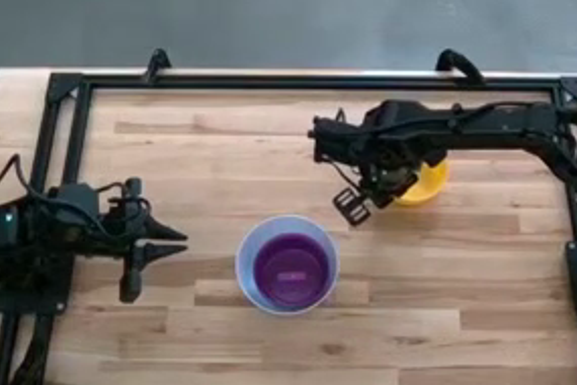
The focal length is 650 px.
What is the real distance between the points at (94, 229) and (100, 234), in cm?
1.0
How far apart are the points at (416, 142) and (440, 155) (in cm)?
19.9
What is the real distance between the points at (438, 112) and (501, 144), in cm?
8.9
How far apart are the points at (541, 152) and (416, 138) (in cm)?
14.8
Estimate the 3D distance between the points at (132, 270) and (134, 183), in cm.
13.6
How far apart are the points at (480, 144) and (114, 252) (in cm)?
52.8
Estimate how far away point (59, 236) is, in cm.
85.4
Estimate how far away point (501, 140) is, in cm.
75.0
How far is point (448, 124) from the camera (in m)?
0.783
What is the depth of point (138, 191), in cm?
96.0
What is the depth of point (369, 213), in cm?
97.5
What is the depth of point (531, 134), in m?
0.719
